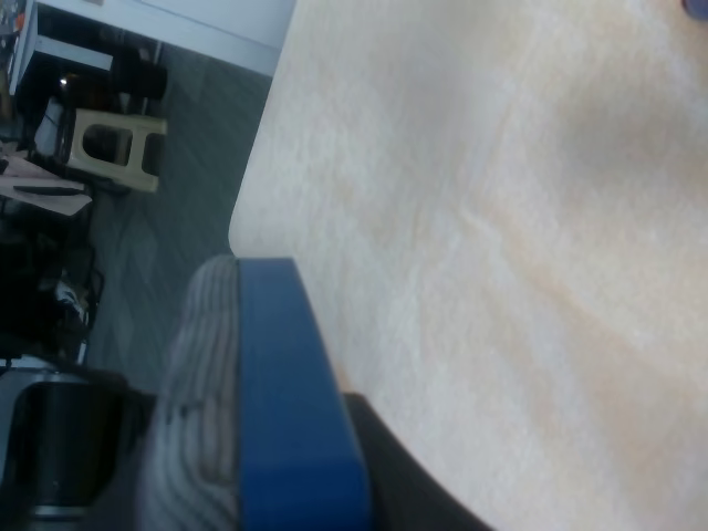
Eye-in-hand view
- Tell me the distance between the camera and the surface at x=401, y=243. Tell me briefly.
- 47.4 cm.
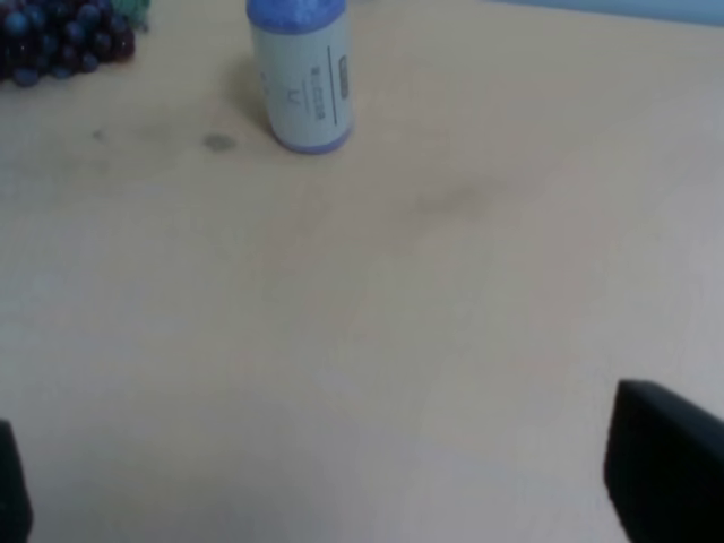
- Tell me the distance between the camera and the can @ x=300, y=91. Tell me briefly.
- 45.4 cm.
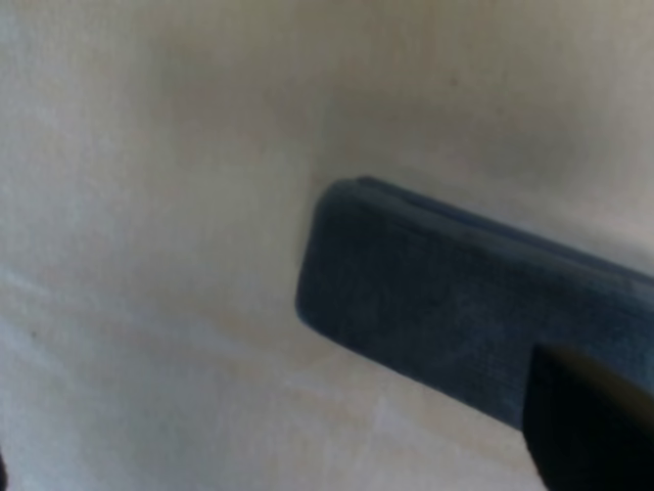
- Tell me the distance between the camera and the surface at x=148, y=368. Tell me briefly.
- 28.3 cm.
